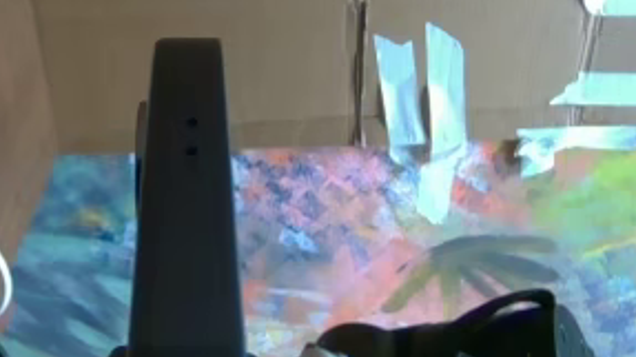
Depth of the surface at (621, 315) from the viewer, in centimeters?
roughly 129.4 cm
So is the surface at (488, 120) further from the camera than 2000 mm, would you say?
no
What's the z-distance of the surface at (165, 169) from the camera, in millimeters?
roughly 93 mm
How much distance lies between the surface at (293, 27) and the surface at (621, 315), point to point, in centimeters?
roughly 74.9 cm
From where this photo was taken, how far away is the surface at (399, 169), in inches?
roughly 44.1 in
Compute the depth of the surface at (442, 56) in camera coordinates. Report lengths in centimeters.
roughly 101.2 cm
